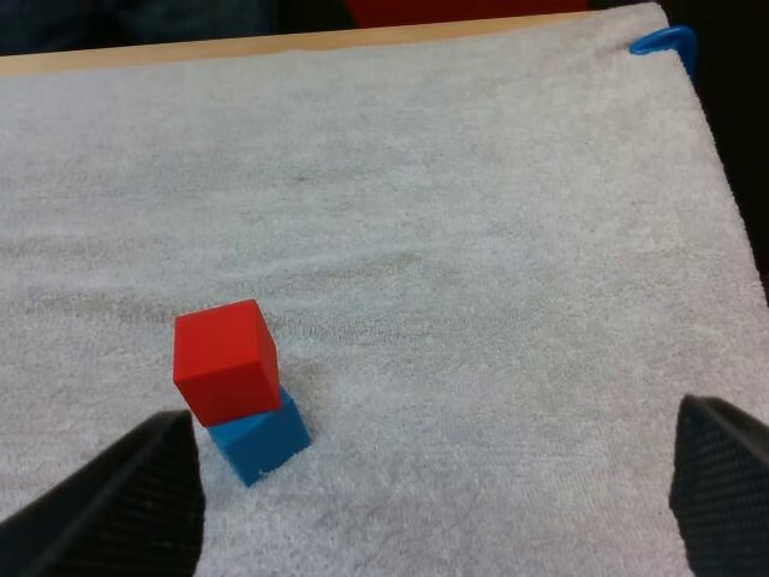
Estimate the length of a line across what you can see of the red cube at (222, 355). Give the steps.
True size ≈ 5.2 cm
Edges: (211, 309), (238, 418)
Size in pixels = √((238 − 211)² + (418 − 309)²) = 112 px
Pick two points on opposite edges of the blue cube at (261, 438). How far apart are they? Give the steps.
True size ≈ 3.9 cm
Edges: (227, 457), (300, 417)
Size in pixels = √((300 − 227)² + (457 − 417)²) = 83 px
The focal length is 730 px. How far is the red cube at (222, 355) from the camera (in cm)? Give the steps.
Distance from the camera = focal length × true size ÷ size in pixels = 730 × 5.2 ÷ 112 = 33.9 cm
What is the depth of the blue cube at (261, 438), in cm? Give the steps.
Distance from the camera = focal length × true size ÷ size in pixels = 730 × 3.9 ÷ 83 = 34.3 cm
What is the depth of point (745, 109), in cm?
92.8
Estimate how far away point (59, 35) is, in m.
0.76
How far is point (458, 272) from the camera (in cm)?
44.1
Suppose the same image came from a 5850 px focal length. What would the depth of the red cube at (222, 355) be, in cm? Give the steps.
Distance from the camera = focal length × true size ÷ size in pixels = 5850 × 5.2 ÷ 112 = 271.6 cm
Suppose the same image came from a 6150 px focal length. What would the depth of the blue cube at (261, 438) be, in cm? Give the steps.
Distance from the camera = focal length × true size ÷ size in pixels = 6150 × 3.9 ÷ 83 = 289.0 cm
